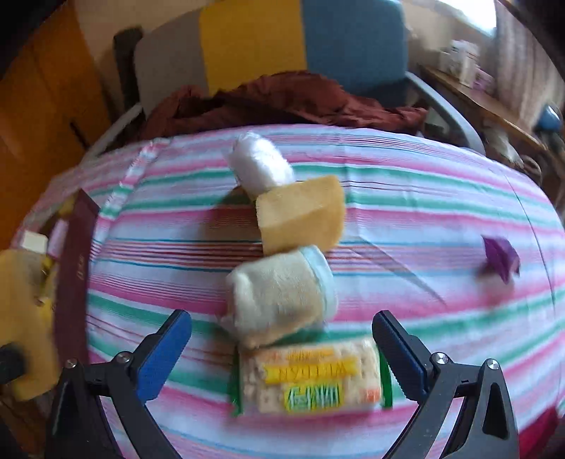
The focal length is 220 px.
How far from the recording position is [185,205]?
0.772ft

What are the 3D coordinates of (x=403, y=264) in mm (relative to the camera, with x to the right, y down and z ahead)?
(111, 15, 175)

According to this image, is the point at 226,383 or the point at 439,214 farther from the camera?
the point at 439,214

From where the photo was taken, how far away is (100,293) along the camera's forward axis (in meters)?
0.18

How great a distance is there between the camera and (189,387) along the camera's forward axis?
13.7 cm

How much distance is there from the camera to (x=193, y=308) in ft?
0.57

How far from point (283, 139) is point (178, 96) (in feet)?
1.22

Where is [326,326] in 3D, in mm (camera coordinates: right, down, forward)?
(34, 61, 157)

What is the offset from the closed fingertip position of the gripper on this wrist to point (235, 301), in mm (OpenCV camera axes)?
(-30, -2, 2)

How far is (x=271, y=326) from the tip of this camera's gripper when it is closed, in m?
0.01

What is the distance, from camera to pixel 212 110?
0.38m

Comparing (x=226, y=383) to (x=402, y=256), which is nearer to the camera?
(x=226, y=383)

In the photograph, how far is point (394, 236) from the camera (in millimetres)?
189

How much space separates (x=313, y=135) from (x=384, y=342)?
0.926 ft

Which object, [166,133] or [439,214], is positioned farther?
[166,133]

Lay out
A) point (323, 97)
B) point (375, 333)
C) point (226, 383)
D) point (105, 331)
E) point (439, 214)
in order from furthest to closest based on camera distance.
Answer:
1. point (323, 97)
2. point (439, 214)
3. point (105, 331)
4. point (226, 383)
5. point (375, 333)

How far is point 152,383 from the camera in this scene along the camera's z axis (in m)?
0.06

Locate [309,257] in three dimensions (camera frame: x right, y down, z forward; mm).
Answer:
(18, 7, 143)

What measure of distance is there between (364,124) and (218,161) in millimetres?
246

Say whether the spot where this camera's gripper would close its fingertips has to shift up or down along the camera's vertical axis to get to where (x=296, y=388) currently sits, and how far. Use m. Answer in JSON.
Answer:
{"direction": "down", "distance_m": 0.053}

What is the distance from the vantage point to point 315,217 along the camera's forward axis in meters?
0.15

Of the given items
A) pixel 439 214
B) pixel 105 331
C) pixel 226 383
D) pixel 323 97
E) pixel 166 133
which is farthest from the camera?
pixel 166 133

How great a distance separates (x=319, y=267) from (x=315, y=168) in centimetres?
15.1

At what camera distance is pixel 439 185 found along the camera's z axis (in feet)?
0.71

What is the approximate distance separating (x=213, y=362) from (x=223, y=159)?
0.25m

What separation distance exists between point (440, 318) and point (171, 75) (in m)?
1.08

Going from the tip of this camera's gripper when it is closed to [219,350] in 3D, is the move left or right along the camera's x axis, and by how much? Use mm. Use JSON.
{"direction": "left", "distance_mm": 50}
